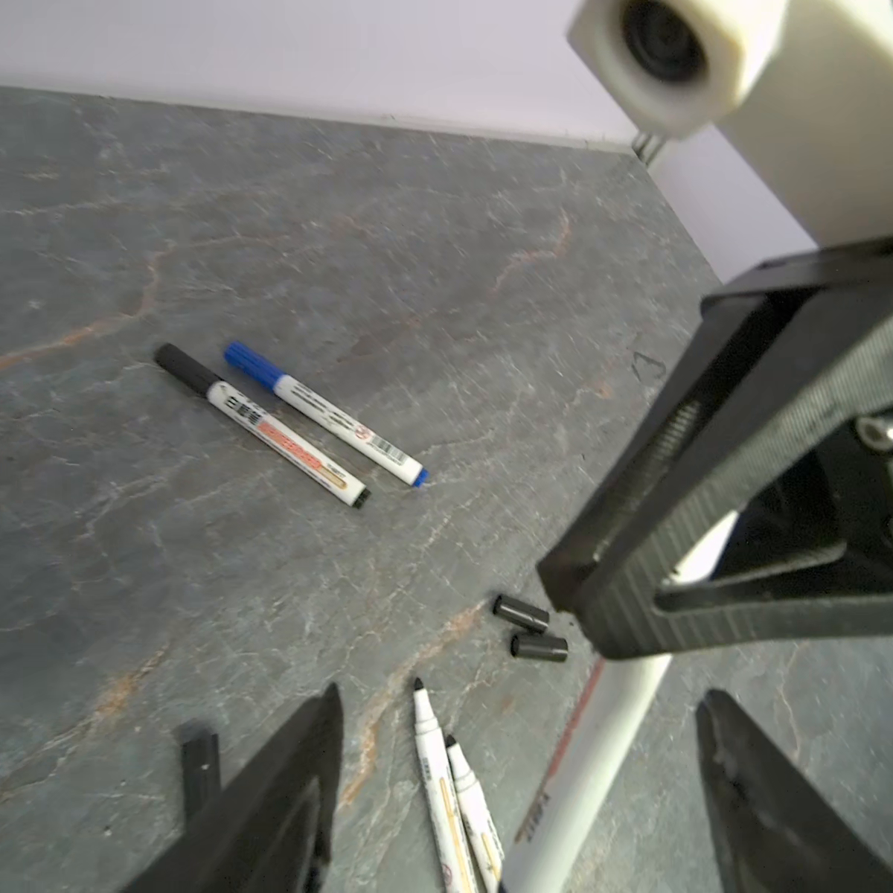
Increasing the gripper's distance from the blue-capped pen at (327, 414) requires a lateral move to the right.
Given the location of the black-capped pen at (260, 425), the move that brings the blue-capped pen at (327, 414) there in camera terms is 3.1 cm to the left, 0.7 cm down and 2.0 cm back.
